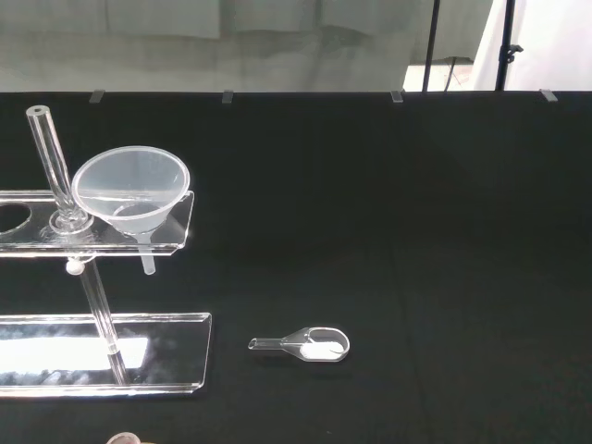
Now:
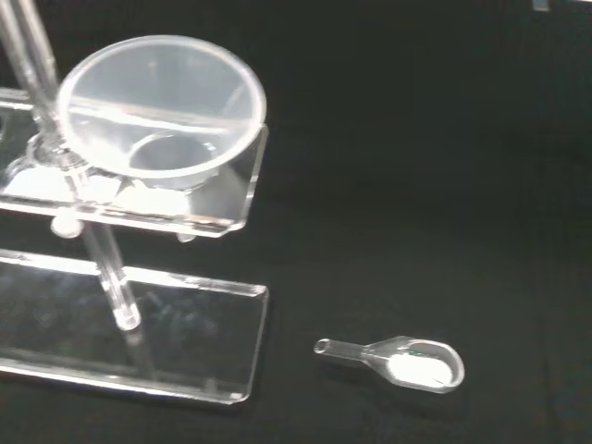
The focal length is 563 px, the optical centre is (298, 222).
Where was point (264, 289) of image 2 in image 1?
[208, 314]
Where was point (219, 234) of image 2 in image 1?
[170, 253]
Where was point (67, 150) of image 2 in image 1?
[72, 220]
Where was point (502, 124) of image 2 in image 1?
[370, 185]
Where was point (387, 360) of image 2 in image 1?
[298, 345]
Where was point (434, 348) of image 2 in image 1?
[327, 332]
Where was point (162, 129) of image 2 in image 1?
[130, 201]
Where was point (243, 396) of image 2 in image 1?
[200, 384]
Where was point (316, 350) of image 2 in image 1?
[249, 346]
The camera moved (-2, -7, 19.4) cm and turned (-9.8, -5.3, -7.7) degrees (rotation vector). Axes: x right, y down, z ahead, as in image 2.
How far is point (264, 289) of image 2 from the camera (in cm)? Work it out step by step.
In image 1: (208, 314)
Lens distortion: small
With the camera's turn undone = (208, 314) rotated by (9.8, 5.3, 7.7) degrees = (257, 208)
Shift in y = 208 − 289 = -81 px
Pixels from centre = 208 − 222 = -14 px
Depth = (focal length × move down − pixels from centre × move ahead) ÷ shift = (563 × (-7) − (-14) × 19.4) ÷ (-81) = (-3941 − (-271.6)) ÷ (-81) = -3669.4 ÷ (-81) = 45.3 cm
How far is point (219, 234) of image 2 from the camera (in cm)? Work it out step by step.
In image 1: (170, 253)
Lens distortion: small
With the camera's turn undone = (170, 253) rotated by (9.8, 5.3, 7.7) degrees = (226, 143)
Shift in y = 143 − 234 = -91 px
Pixels from centre = 143 − 222 = -79 px
Depth = (focal length × move down − pixels from centre × move ahead) ÷ shift = (563 × (-7) − (-79) × 19.4) ÷ (-91) = (-3941 − (-1532.6)) ÷ (-91) = -2408.4 ÷ (-91) = 26.5 cm
